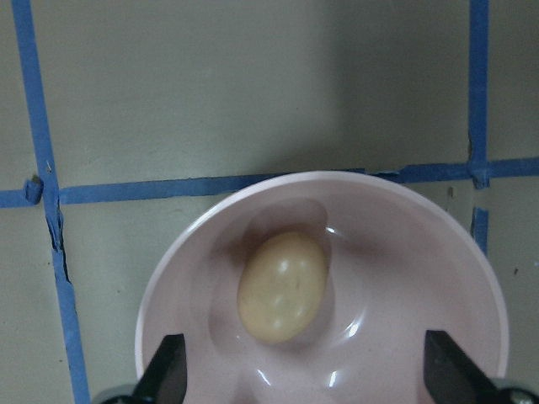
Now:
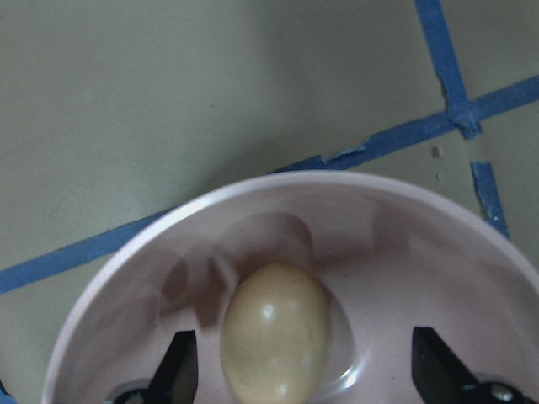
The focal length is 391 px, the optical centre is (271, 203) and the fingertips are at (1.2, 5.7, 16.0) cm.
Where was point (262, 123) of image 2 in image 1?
[328, 132]
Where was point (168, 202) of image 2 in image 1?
[240, 170]
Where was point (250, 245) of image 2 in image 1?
[284, 217]
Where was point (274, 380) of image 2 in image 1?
[272, 314]
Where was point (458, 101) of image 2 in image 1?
[478, 159]
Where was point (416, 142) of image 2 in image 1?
[438, 180]
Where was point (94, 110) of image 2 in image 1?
[208, 85]
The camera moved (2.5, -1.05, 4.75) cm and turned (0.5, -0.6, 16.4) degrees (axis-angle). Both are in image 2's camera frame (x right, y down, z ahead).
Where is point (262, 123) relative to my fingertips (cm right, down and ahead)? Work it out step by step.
In image 1: (328, 132)
Lens distortion: small
Corrected for the turn = (328, 132) rotated by (-0.5, 0.6, -16.4) degrees = (310, 122)
Parallax in x = 310 - 262 = 48 px
Pixels from centre = 310 - 271 = 39 px
Depth = (focal length · move right - pixels from centre · move ahead) / parallax = (391 · 2.5 - 39 · 4.75) / 48 = (977.5 - 185.25) / 48 = 792.25 / 48 = 16.5 cm
Right of the camera = (x - centre x) · depth / focal length = (262 - 271) · 16.5 / 391 = -0.4 cm
Down from the camera = (y - centre y) · depth / focal length = (123 - 203) · 16.5 / 391 = -3.4 cm
From the fingertips = (right, down, depth) - fingertips = (-0.4, -3.4, 16.5) - (1.2, 5.7, 16.0) = (-1.6, -9.1, 0.5) cm
Would the fingertips close on that exact spot? no
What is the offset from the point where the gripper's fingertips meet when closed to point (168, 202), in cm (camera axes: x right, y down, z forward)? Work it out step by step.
In image 1: (240, 170)
Lens distortion: small
Corrected for the turn = (240, 170) rotated by (-0.5, 0.6, -16.4) degrees = (237, 183)
Parallax in x = 237 - 168 = 69 px
Pixels from centre = 237 - 271 = -34 px
Depth = (focal length · move right - pixels from centre · move ahead) / parallax = (391 · 2.5 - (-34) · 4.75) / 69 = (977.5 - (-161.5)) / 69 = 1139 / 69 = 16.5 cm
Right of the camera = (x - centre x) · depth / focal length = (168 - 271) · 16.5 / 391 = -4.3 cm
Down from the camera = (y - centre y) · depth / focal length = (202 - 203) · 16.5 / 391 = 0.0 cm
From the fingertips = (right, down, depth) - fingertips = (-4.3, 0.0, 16.5) - (1.2, 5.7, 16.0) = (-5.5, -5.7, 0.5) cm
Would the fingertips close on that exact spot? no
